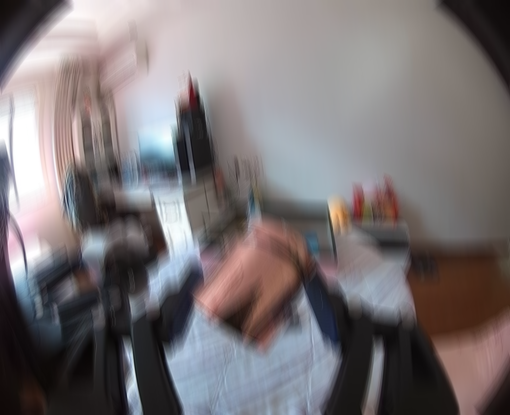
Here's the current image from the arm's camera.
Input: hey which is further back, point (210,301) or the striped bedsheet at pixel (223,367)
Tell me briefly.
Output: The farther one is the striped bedsheet at pixel (223,367).
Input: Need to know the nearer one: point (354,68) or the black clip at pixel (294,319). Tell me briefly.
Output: The black clip at pixel (294,319) is closest.
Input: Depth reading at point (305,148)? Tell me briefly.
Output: It's 138.4 centimeters away.
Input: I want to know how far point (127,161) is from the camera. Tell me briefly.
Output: It's 196.8 centimeters away.
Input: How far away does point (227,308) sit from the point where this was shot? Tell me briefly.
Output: Looks like 7.5 centimeters.
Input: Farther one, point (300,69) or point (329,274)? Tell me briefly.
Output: point (300,69)
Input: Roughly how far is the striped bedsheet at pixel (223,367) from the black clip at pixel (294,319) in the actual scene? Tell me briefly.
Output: 12.7 centimeters or so.
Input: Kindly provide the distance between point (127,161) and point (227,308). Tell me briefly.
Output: I'd say 251.6 centimeters.
